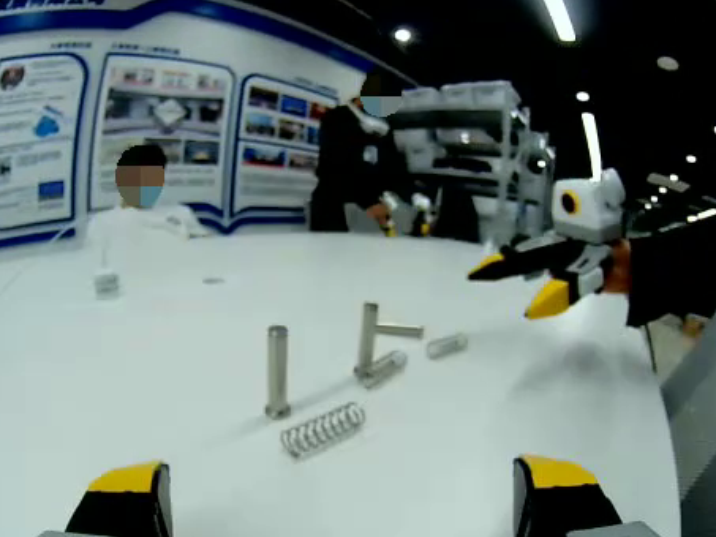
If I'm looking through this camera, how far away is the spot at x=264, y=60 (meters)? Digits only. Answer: 2.102
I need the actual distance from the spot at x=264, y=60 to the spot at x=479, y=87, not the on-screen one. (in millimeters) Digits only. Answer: 1614
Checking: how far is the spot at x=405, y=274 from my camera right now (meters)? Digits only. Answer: 0.676
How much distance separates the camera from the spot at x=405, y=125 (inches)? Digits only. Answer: 118.1
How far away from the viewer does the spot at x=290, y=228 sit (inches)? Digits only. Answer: 104.3
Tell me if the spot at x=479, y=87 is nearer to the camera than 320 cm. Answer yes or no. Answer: Yes.
